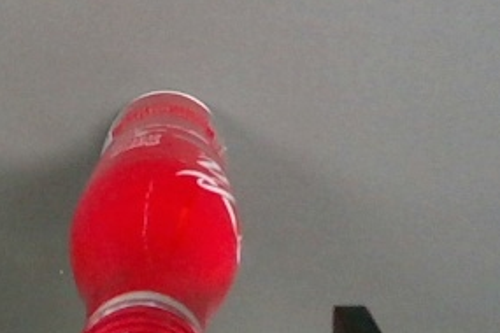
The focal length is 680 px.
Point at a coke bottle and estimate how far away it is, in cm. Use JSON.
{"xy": [155, 226], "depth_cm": 17.7}
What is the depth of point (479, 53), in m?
0.31
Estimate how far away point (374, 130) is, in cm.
31.2
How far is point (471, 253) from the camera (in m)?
0.32
